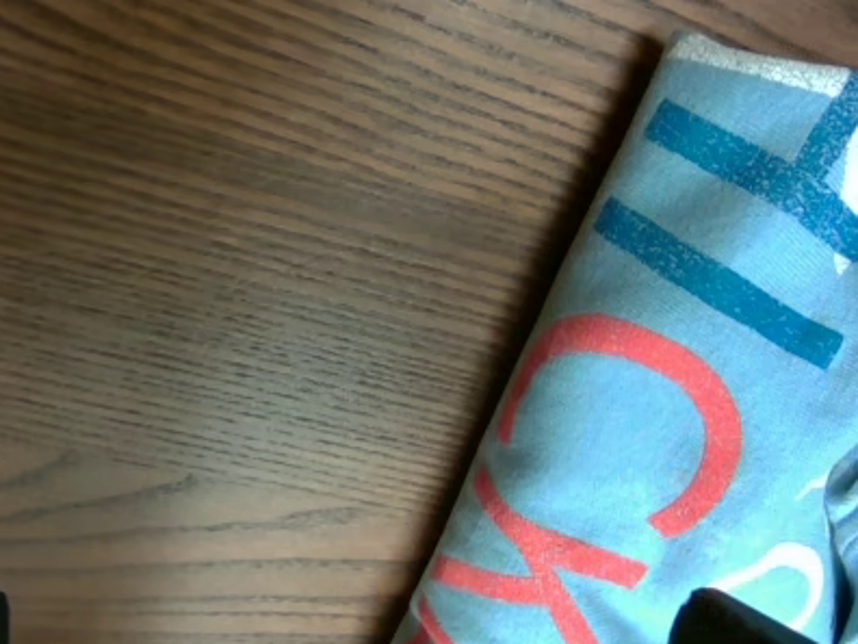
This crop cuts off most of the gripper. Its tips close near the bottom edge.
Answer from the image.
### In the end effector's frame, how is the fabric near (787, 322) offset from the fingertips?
right: 8.7 centimetres, up: 2.0 centimetres, forward: 5.5 centimetres

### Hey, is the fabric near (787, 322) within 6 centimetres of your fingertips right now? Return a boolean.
false

